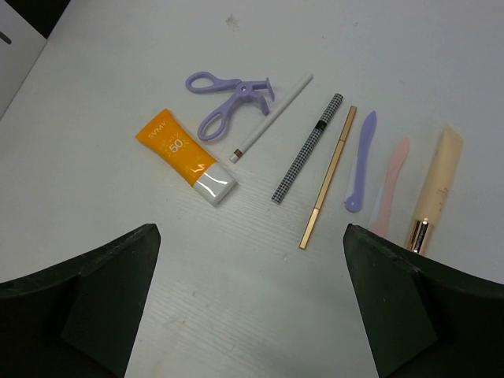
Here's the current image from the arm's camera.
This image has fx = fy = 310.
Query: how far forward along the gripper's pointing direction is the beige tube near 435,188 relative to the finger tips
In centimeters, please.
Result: 9.9 cm
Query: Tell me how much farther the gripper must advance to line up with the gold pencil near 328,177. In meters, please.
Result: 0.122 m
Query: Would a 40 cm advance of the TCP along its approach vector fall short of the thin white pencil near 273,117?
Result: no
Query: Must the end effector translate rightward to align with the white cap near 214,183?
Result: no
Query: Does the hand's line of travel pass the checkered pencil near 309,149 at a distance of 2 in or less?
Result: no
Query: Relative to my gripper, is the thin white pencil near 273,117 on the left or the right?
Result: right
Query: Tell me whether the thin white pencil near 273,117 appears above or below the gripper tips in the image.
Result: above
